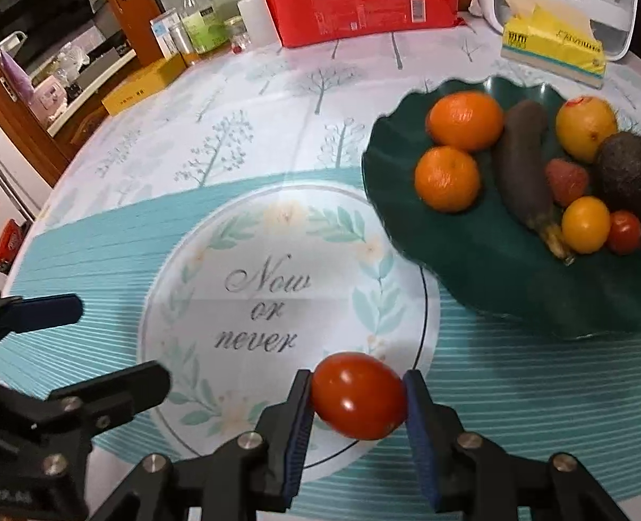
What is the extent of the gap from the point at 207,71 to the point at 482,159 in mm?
526

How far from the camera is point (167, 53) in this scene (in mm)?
565

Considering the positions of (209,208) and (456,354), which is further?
(209,208)

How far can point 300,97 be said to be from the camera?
324 millimetres

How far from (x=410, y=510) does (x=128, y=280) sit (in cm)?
25.9

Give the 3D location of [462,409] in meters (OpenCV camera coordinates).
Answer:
(0.065, 0.069, 0.129)

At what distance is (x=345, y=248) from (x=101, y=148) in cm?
52.7

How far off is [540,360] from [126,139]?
22.74 inches

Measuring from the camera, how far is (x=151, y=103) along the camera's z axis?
0.496 meters

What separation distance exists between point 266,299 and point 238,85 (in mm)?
354

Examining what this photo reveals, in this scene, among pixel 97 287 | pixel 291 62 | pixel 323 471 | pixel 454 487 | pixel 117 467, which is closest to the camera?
pixel 454 487

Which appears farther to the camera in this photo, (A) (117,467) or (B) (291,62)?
(B) (291,62)

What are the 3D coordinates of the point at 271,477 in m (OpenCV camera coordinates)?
(-0.013, 0.049, 0.062)

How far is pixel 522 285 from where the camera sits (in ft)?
0.469

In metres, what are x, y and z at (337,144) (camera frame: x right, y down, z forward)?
(0.012, -0.096, 0.257)

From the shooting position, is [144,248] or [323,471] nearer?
[323,471]

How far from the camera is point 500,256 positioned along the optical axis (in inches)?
6.30

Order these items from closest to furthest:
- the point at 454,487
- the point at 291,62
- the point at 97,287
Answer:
the point at 454,487 < the point at 97,287 < the point at 291,62

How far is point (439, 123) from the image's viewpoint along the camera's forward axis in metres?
0.174

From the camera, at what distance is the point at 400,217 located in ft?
0.568

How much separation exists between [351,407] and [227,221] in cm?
18.3

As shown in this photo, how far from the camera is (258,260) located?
0.689 ft

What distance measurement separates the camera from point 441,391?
13.7 centimetres
